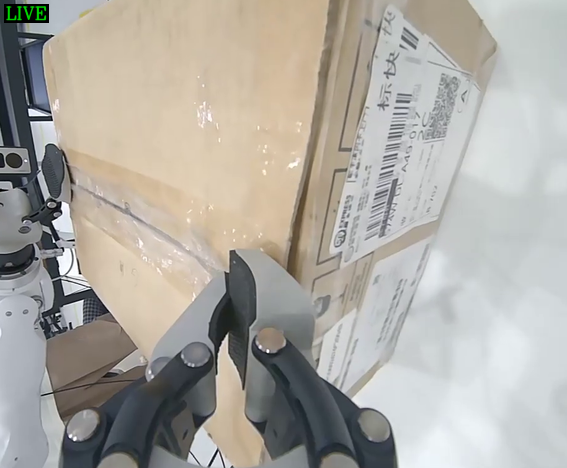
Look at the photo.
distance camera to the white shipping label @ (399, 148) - 0.135 m.
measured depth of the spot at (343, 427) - 0.063 m.
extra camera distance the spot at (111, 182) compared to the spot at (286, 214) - 0.098 m.
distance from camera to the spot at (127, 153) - 0.170 m.
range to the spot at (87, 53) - 0.180 m.
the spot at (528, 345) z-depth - 0.198 m.
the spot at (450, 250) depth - 0.221 m.
